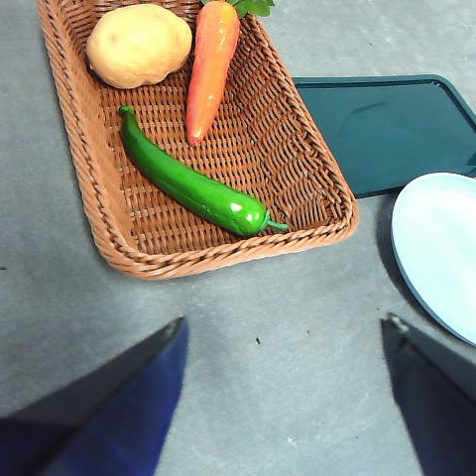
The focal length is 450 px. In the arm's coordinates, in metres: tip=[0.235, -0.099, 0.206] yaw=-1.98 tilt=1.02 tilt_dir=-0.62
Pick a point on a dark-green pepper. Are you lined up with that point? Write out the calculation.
Dark-green pepper: pixel (191, 186)
Going straight down, the gripper lands at: (192, 454)
Gap right in the image ≈ -0.028 m
Gap up in the image ≈ 0.177 m
Image right, in the arm's axes = (cos(yaw), sin(yaw)) = (cos(-1.98), sin(-1.98)) = (-0.398, -0.917)
Image up, in the arm's axes = (-sin(yaw), cos(yaw)) = (0.917, -0.398)
Move = gap right × image right + gap up × image up = -0.028 × (-0.398, -0.917) + 0.177 × (0.917, -0.398) = (0.173, -0.045) m
Target = tip + move = (0.235, -0.099) + (0.173, -0.045) = (0.408, -0.144) m
Distance to move = √(0.173² + (-0.045)²) = 0.179 m
Lined up (within 0.02 m)? 0.179 ≥ 0.02, so no
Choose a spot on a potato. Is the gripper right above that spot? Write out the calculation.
Potato: pixel (139, 43)
Going straight down, the gripper lands at: (192, 454)
Gap right in the image ≈ -0.088 m
Gap up in the image ≈ 0.295 m
Image right, in the arm's axes = (cos(yaw), sin(yaw)) = (cos(-1.98), sin(-1.98)) = (-0.398, -0.917)
Image up, in the arm's axes = (-sin(yaw), cos(yaw)) = (0.917, -0.398)
Move = gap right × image right + gap up × image up = -0.088 × (-0.398, -0.917) + 0.295 × (0.917, -0.398) = (0.306, -0.037) m
Target = tip + move = (0.235, -0.099) + (0.306, -0.037) = (0.541, -0.136) m
Distance to move = √(0.306² + (-0.037)²) = 0.308 m
Lined up (within 0.02 m)? 0.308 ≥ 0.02, so no
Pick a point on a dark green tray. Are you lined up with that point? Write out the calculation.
Dark green tray: pixel (388, 130)
Going straight down, the gripper lands at: (192, 454)
Gap right in the image ≈ 0.176 m
Gap up in the image ≈ 0.340 m
Image right, in the arm's axes = (cos(yaw), sin(yaw)) = (cos(-1.98), sin(-1.98)) = (-0.398, -0.917)
Image up, in the arm's axes = (-sin(yaw), cos(yaw)) = (0.917, -0.398)
Move = gap right × image right + gap up × image up = 0.176 × (-0.398, -0.917) + 0.340 × (0.917, -0.398) = (0.242, -0.297) m
Target = tip + move = (0.235, -0.099) + (0.242, -0.297) = (0.477, -0.396) m
Distance to move = √(0.242² + (-0.297)²) = 0.383 m
Lined up (within 0.02 m)? 0.383 ≥ 0.02, so no
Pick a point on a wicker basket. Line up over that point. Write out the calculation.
Wicker basket: pixel (303, 160)
Going straight down, the gripper lands at: (192, 454)
Gap right in the image ≈ 0.061 m
Gap up in the image ≈ 0.224 m
Image right, in the arm's axes = (cos(yaw), sin(yaw)) = (cos(-1.98), sin(-1.98)) = (-0.398, -0.917)
Image up, in the arm's axes = (-sin(yaw), cos(yaw)) = (0.917, -0.398)
Move = gap right × image right + gap up × image up = 0.061 × (-0.398, -0.917) + 0.224 × (0.917, -0.398) = (0.181, -0.145) m
Target = tip + move = (0.235, -0.099) + (0.181, -0.145) = (0.416, -0.244) m
Distance to move = √(0.181² + (-0.145)²) = 0.232 m
Lined up already (within 0.02 m)? 0.232 ≥ 0.02, so no
